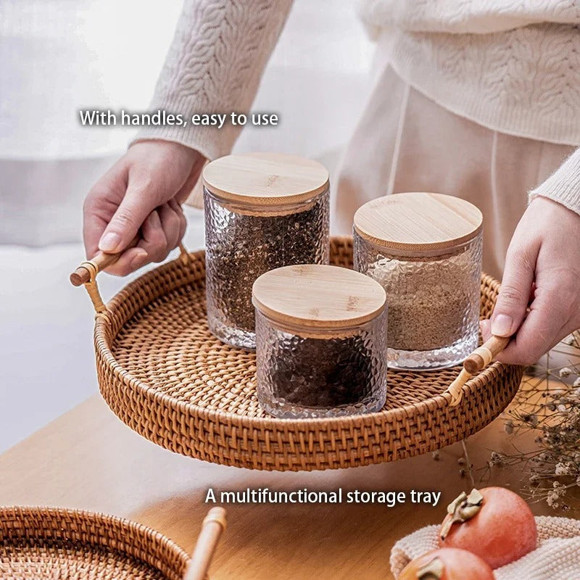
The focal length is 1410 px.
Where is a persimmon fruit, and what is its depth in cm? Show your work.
Location: (491, 526)
Edge pixels: (443, 522), (536, 531)
Span in the image = √((536 − 443)² + (531 − 522)²) = 93 px
Real span ≈ 6.0 cm
Depth = focal length × real span / span in the image = 1410 × 6.0 / 93 = 91.0 cm
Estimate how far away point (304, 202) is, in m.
1.079
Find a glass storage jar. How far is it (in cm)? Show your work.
Location: (258, 231)
Edge pixels: (217, 337), (287, 156)
Span in the image = √((287 − 217)² + (337 − 156)²) = 194 px
Real span ≈ 15.1 cm
Depth = focal length × real span / span in the image = 1410 × 15.1 / 194 = 109.7 cm
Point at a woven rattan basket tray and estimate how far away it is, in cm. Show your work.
Location: (225, 400)
Edge pixels: (98, 353), (493, 418)
Span in the image = √((493 − 98)² + (418 − 353)²) = 400 px
Real span ≈ 29.0 cm
Depth = focal length × real span / span in the image = 1410 × 29.0 / 400 = 102.2 cm
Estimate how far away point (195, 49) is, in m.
1.202
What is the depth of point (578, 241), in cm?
99.4
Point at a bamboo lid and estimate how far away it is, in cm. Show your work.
Location: (317, 296)
Edge pixels: (252, 293), (384, 300)
Span in the image = √((384 − 252)² + (300 − 293)²) = 132 px
Real span ≈ 9.3 cm
Depth = focal length × real span / span in the image = 1410 × 9.3 / 132 = 99.3 cm
